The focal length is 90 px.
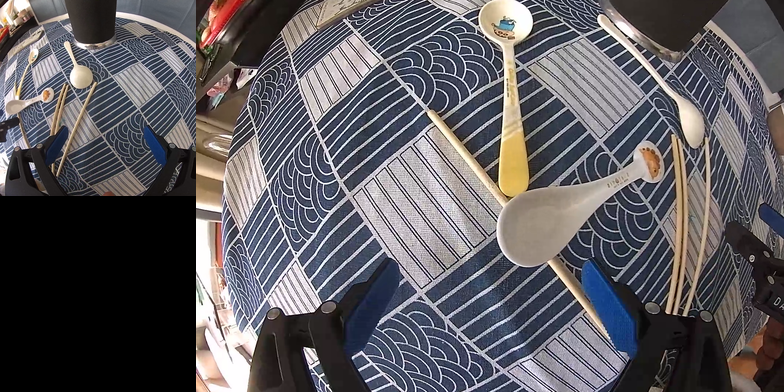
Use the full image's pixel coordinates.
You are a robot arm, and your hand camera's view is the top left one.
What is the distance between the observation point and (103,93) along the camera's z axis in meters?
0.16

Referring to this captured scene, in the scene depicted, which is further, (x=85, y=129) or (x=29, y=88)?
(x=29, y=88)

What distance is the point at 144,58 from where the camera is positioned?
17.8 centimetres

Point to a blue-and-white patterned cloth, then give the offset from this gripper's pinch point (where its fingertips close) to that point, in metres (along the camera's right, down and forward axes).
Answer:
(135, 93), offset (0.055, -0.047, 0.026)

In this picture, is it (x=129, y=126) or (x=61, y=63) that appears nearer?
(x=129, y=126)

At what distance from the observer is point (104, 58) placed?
0.599ft

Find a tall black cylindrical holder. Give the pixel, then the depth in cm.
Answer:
[92, 20], 13.0 cm

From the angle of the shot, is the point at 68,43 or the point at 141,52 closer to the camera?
the point at 141,52

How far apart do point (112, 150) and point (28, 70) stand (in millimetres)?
282

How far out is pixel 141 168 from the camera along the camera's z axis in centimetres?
11.2

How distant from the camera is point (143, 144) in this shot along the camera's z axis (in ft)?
0.41

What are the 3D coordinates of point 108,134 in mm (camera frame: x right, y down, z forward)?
(16, 57, 137)

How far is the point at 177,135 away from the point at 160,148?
0.388ft

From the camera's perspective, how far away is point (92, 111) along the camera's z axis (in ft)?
0.49

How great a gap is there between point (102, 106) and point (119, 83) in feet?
0.17

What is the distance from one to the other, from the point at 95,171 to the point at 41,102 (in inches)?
6.43

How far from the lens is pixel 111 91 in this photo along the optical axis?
0.16 meters

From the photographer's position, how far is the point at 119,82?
163 mm

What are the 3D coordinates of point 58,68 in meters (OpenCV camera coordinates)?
(-0.088, -0.065, 0.185)
